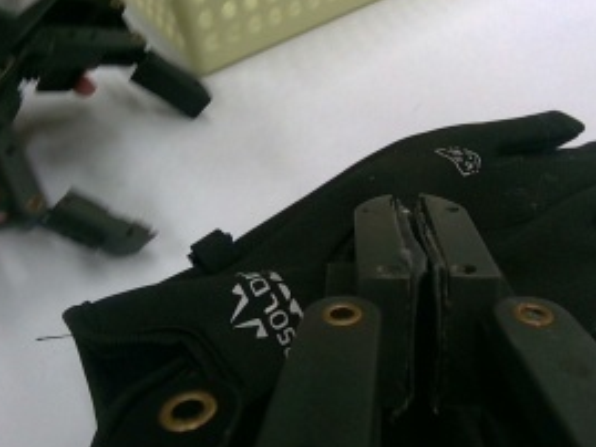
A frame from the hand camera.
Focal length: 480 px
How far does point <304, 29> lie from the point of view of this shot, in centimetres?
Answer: 32.3 cm
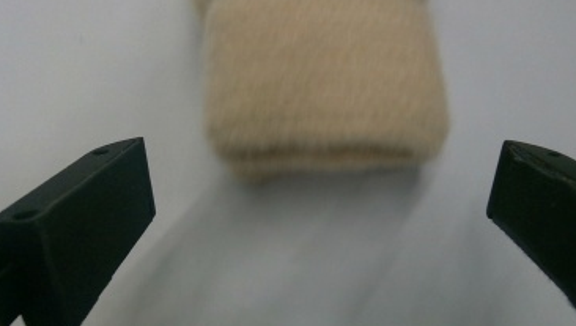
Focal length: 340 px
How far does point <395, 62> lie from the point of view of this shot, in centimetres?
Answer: 9.8 cm
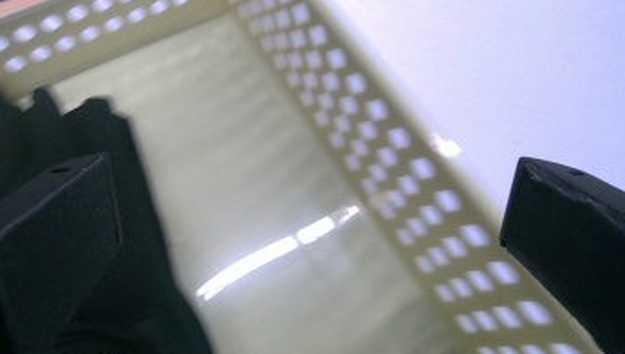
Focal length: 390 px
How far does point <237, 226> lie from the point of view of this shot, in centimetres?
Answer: 20.2 cm
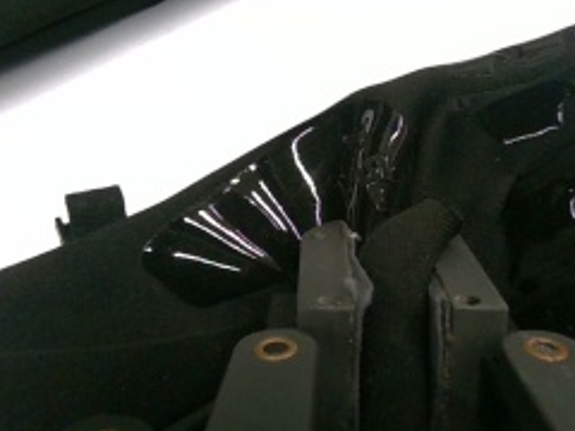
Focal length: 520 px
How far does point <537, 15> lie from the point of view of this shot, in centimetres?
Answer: 14.4 cm
